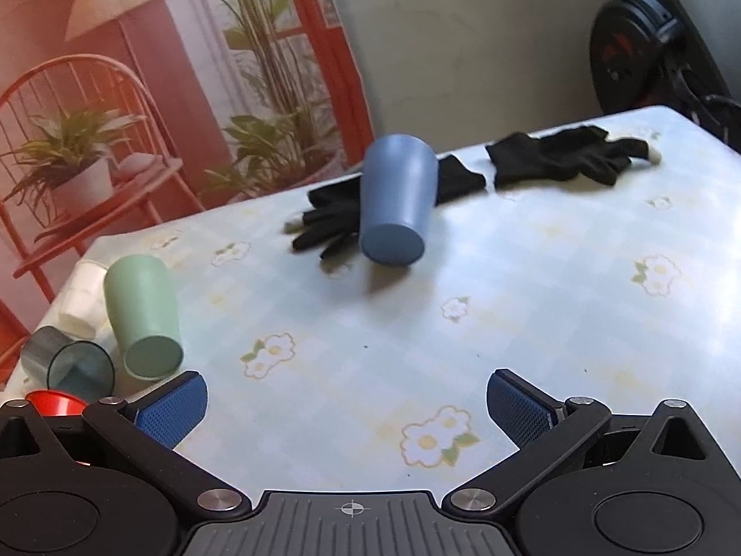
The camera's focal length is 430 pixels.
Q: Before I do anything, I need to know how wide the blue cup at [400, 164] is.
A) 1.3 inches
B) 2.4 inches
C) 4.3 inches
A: B) 2.4 inches
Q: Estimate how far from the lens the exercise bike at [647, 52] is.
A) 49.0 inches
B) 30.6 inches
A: B) 30.6 inches
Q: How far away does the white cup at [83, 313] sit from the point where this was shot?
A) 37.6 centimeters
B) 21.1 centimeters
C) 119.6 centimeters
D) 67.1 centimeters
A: A) 37.6 centimeters
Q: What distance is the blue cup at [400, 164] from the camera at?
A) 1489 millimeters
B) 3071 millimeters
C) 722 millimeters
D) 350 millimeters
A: D) 350 millimeters
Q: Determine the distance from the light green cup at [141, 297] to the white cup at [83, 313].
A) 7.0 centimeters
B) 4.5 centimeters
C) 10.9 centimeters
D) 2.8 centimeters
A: C) 10.9 centimeters
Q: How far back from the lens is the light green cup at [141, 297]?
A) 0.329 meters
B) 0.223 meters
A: A) 0.329 meters
